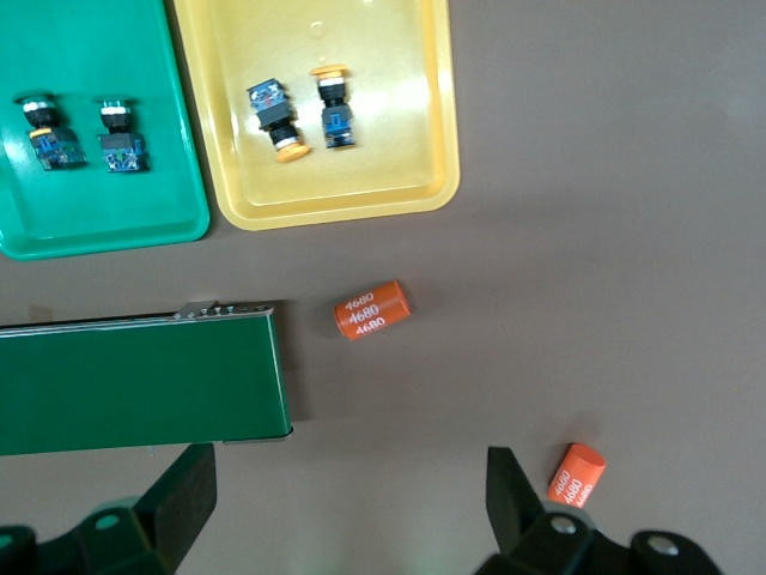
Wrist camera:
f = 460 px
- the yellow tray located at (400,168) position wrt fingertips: right 0.030 m / up 0.153 m / forward 0.375 m
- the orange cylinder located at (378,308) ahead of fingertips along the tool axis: 0.367 m
